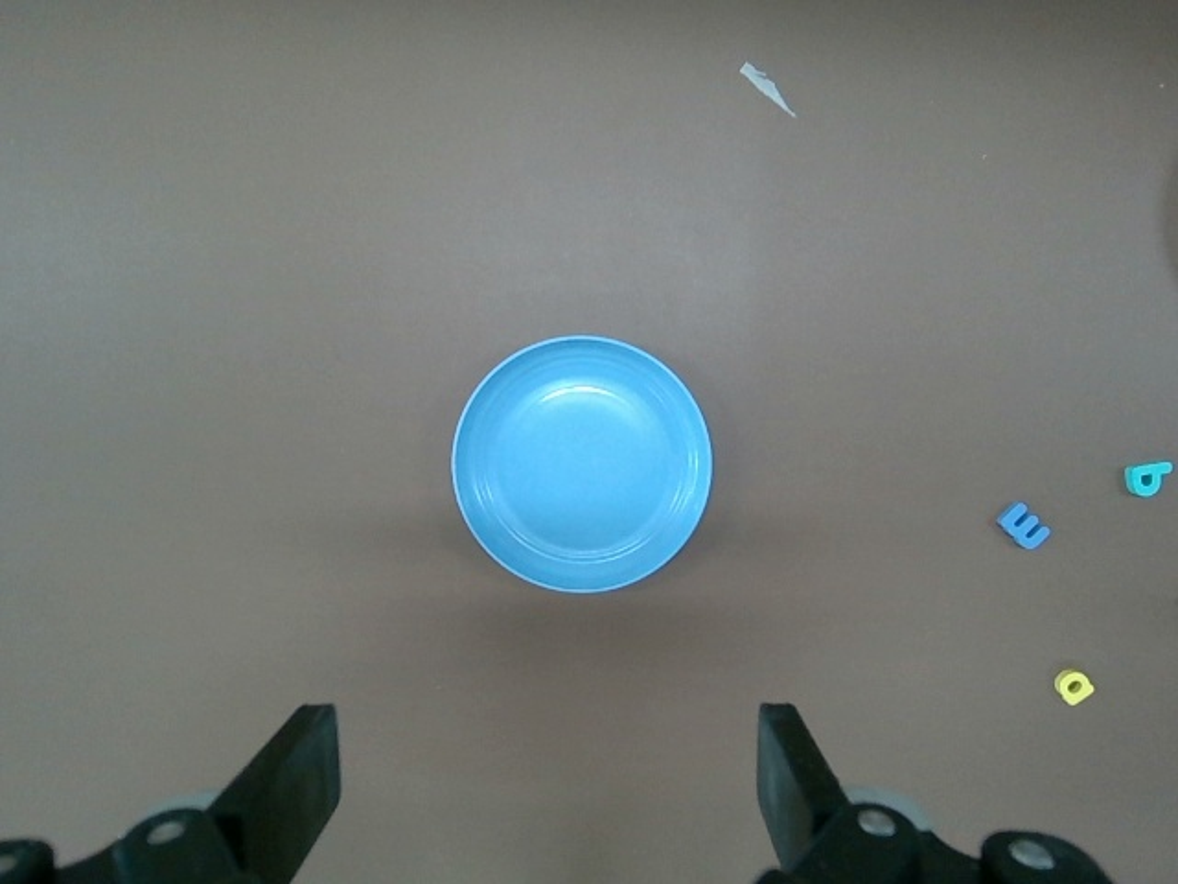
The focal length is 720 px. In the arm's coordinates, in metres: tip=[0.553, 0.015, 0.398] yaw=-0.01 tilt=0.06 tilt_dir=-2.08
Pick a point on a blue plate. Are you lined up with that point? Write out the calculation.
Blue plate: pixel (582, 450)
Where the gripper would land: (596, 459)
Error right in the picture ≈ -0.011 m
Error up in the picture ≈ 0.007 m
Picture right, in the arm's axes = (cos(yaw), sin(yaw)) = (cos(-0.01), sin(-0.01)) = (1.000, -0.010)
Picture up, in the arm's axes = (-sin(yaw), cos(yaw)) = (0.010, 1.000)
Move = error right * picture right + error up * picture up = -0.011 * (1.000, -0.010) + 0.007 * (0.010, 1.000) = (-0.011, 0.007) m
Target = tip + move = (0.553, 0.015) + (-0.011, 0.007) = (0.542, 0.022) m
Distance to move = sqrt((-0.011)^2 + 0.007^2) = 0.013 m
Lined up (within 0.02 m)? 0.013 < 0.02, so yes
